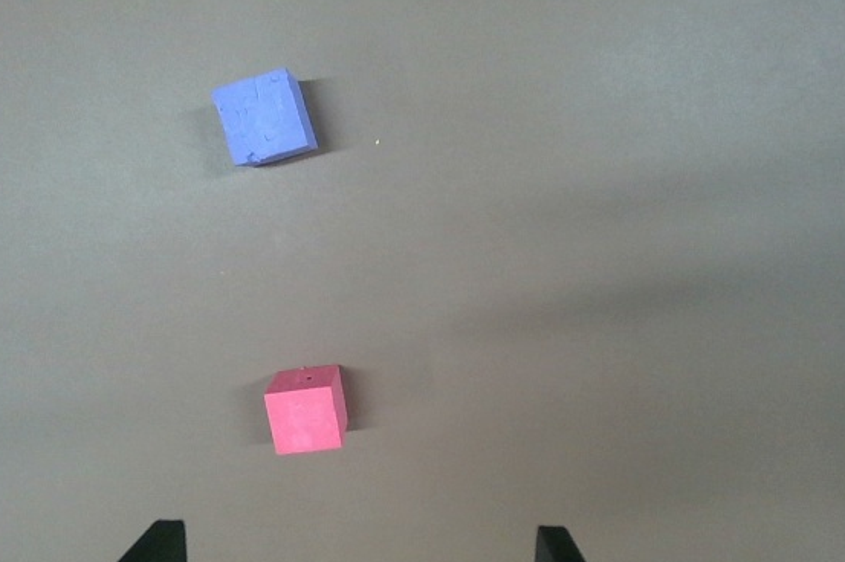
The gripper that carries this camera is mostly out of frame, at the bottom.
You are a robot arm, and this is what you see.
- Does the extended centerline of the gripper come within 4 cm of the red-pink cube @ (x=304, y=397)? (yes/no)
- No
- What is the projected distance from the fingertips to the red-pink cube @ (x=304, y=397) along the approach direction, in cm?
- 35.2 cm
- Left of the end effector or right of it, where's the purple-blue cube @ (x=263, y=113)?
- Left
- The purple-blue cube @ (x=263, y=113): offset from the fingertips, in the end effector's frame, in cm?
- Left by 9.5 cm, up by 20.7 cm, forward by 31.0 cm
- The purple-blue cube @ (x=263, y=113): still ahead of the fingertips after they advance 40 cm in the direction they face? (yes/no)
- No
